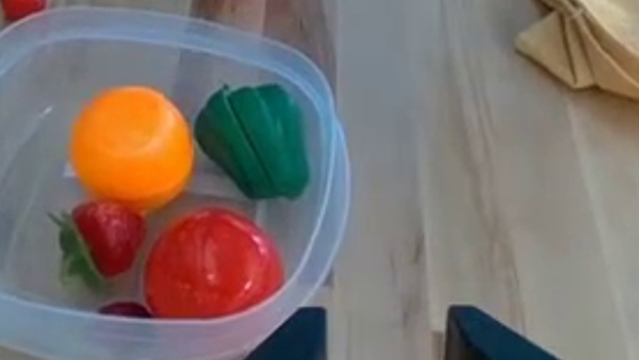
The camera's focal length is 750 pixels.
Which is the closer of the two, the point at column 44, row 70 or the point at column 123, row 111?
the point at column 123, row 111
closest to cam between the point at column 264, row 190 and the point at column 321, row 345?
the point at column 321, row 345
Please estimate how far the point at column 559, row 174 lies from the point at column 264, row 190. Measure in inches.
~6.4 inches
